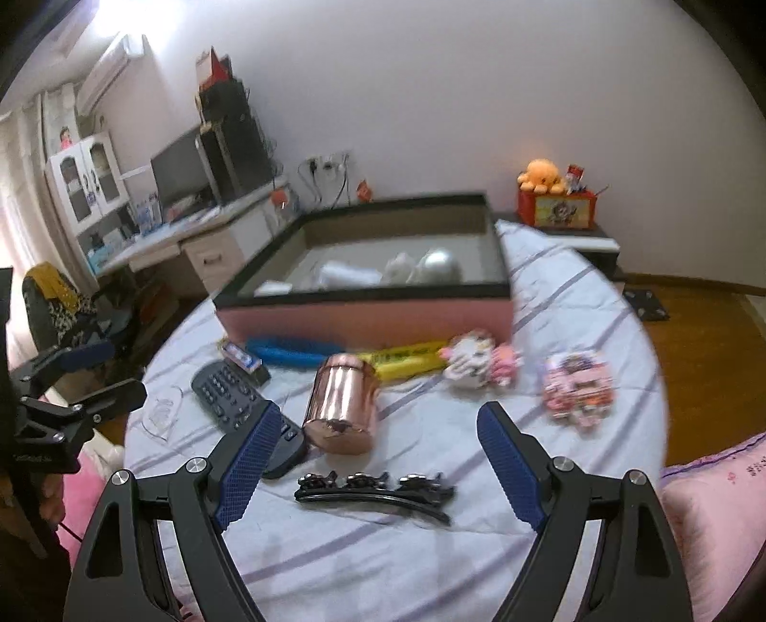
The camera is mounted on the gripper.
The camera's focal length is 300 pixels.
Query: More than 2cm wide: is that true of the rose-gold tin? Yes or no?
Result: Yes
Query: Of the orange plush and the yellow tube, which is a longer way from the camera?
Result: orange plush
Query: What is the distance between the black hair clip at pixel column 378, row 493 and the orange plush at pixel column 541, row 175, measured point to point? Use centimeters. Just the number.
Result: 118.7
Query: How far would I have to move to get from the rose-gold tin at pixel column 343, row 407 to the yellow tube at pixel column 407, row 361 in a straight line? Use centimeters. Just the number.
Result: 6.7
Query: Depth-wise, which is further back, the black remote or the black hair clip?
Result: black remote
